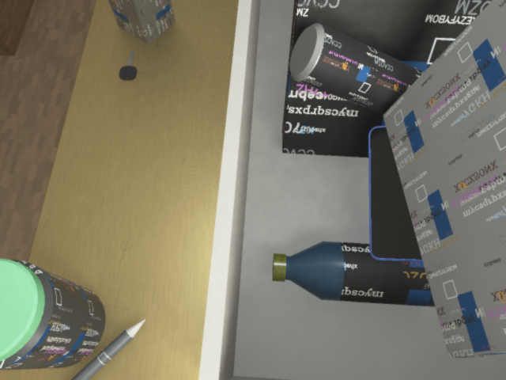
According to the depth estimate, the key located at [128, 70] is 56.9 centimeters from the camera.
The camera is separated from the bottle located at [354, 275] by 38.4 centimeters.
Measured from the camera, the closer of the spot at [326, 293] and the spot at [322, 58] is the spot at [322, 58].
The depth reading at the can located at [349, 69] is 33.9 centimeters.
